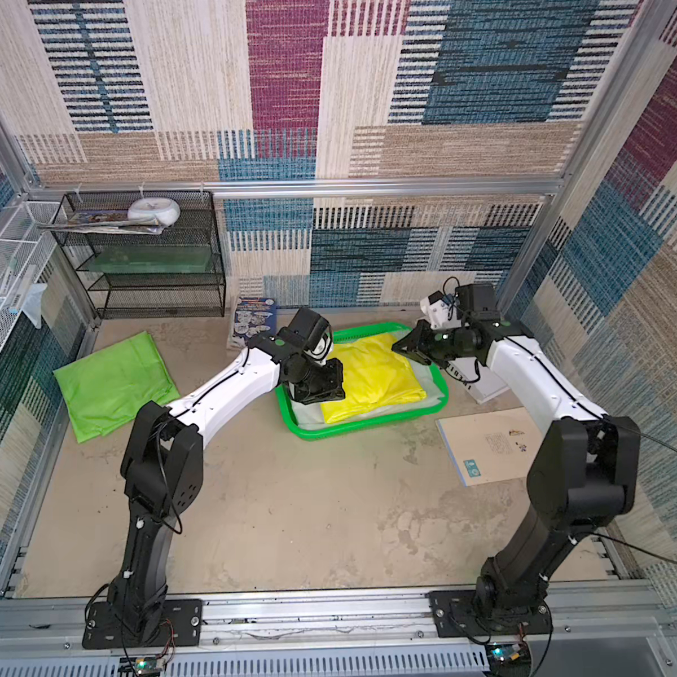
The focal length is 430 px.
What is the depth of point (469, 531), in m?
0.84
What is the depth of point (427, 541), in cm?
83.6
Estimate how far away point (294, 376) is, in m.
0.70
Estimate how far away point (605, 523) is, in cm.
51.3
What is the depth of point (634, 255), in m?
0.80
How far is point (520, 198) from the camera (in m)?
1.01
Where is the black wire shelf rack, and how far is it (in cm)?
(150, 254), 108.4 cm
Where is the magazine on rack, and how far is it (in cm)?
(92, 221), 93.9 cm
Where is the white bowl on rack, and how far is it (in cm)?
(165, 211), 90.1 cm
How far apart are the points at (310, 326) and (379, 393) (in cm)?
29.6
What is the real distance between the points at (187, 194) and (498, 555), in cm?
90.0
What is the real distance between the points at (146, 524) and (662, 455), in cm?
86.5
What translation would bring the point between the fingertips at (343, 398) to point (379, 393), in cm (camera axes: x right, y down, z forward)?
8.5, -0.4, 5.2
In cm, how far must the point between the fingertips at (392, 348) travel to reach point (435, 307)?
12.1
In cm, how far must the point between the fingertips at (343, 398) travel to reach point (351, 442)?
14.5
